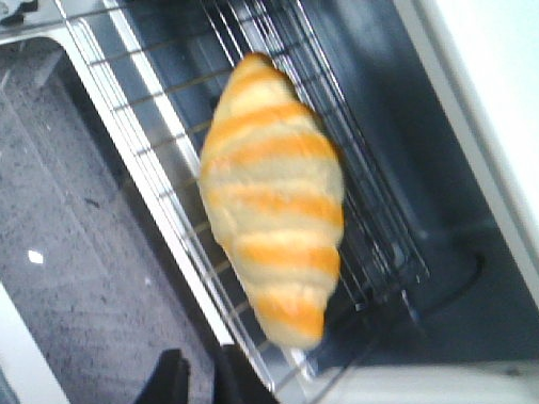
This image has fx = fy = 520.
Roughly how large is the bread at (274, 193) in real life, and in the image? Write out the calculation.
Actual span ≈ 14.3 cm
Opposite edges: (236, 68), (320, 339)
Apparent span = √((320 − 236)² + (339 − 68)²) = 284 px
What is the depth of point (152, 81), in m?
0.302
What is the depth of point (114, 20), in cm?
29.1
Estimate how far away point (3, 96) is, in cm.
29.1
